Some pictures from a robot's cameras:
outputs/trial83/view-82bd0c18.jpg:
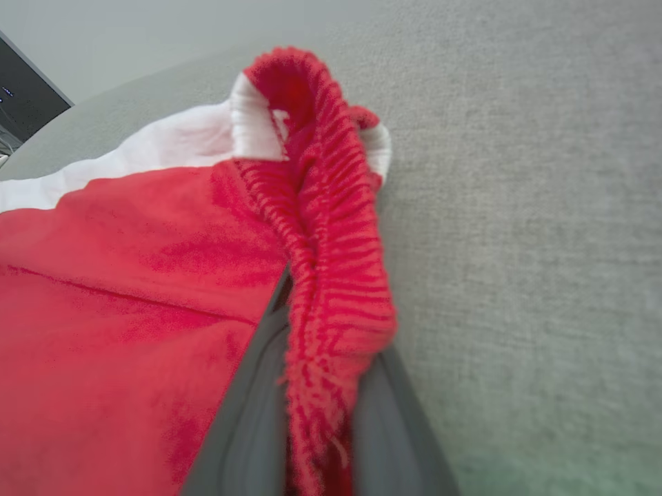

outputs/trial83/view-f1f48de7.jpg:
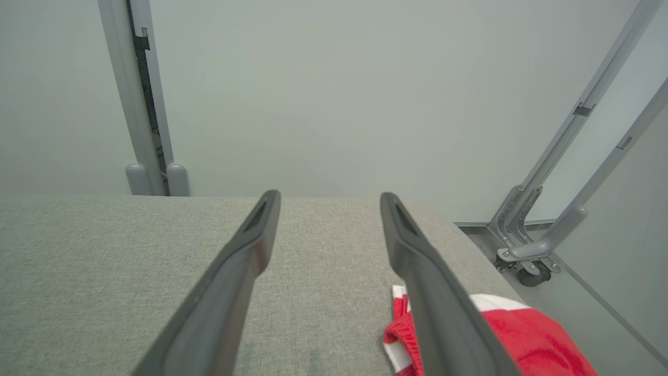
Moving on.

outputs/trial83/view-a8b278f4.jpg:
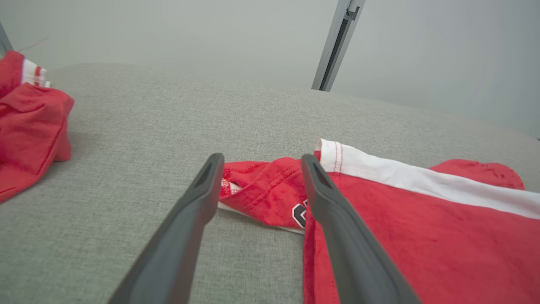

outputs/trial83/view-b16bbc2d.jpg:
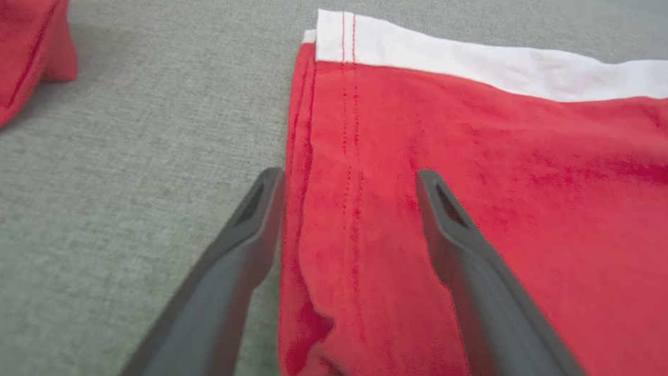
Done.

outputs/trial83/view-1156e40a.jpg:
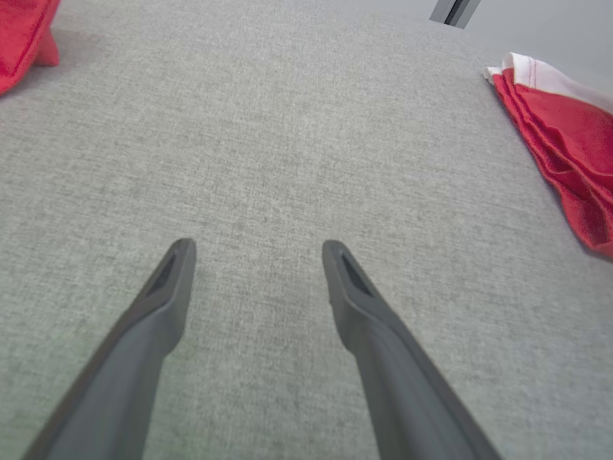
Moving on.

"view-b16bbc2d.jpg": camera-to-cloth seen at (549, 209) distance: 12.5 centimetres
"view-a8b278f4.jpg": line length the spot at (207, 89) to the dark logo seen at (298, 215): 25.1 centimetres
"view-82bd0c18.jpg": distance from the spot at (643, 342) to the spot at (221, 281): 10.9 centimetres
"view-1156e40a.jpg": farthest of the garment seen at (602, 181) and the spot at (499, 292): the garment seen at (602, 181)
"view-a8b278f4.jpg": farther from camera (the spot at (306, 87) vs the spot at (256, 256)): the spot at (306, 87)
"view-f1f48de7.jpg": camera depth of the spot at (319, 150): 52.0 centimetres
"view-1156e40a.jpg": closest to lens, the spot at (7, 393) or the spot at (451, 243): the spot at (7, 393)
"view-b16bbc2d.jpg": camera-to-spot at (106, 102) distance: 14.3 centimetres
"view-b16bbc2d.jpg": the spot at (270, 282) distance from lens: 11.2 centimetres
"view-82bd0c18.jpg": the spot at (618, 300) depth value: 7.3 centimetres
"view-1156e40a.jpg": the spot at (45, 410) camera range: 8.5 centimetres
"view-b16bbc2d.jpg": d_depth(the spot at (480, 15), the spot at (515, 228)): 9.2 centimetres
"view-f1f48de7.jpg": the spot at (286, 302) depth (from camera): 21.1 centimetres
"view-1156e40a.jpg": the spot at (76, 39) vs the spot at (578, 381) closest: the spot at (578, 381)
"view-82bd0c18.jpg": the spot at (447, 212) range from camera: 10.1 centimetres
